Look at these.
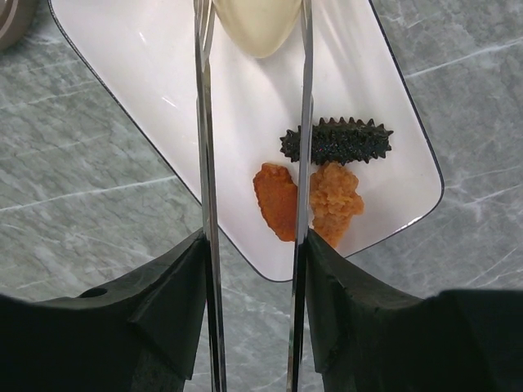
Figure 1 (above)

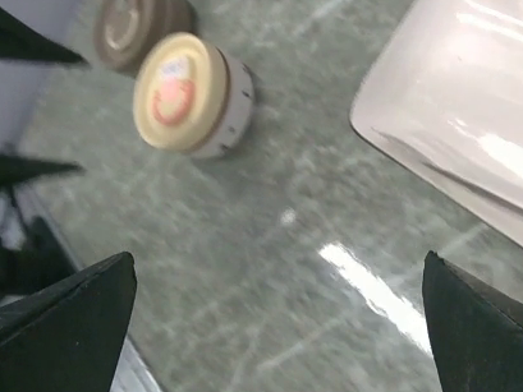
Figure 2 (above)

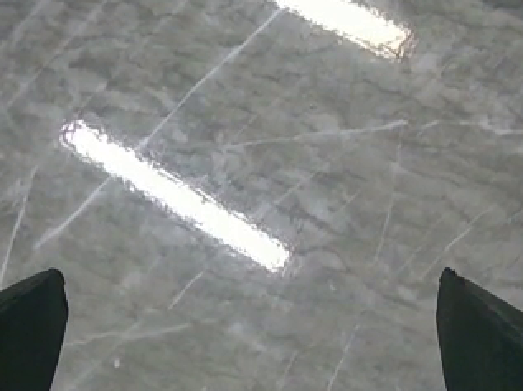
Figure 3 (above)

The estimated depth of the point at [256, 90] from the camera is 0.33 metres.
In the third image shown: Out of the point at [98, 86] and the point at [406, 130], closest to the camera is the point at [406, 130].
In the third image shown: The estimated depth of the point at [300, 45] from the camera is 0.32 metres.
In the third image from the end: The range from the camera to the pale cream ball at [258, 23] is 0.16 metres.
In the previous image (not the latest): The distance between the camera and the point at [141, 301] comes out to 0.59 metres.
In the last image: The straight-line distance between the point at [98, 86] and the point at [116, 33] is 0.03 metres.
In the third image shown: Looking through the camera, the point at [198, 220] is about 0.35 metres away.
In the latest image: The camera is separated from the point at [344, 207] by 0.32 metres.
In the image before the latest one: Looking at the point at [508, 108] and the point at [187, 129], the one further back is the point at [187, 129].
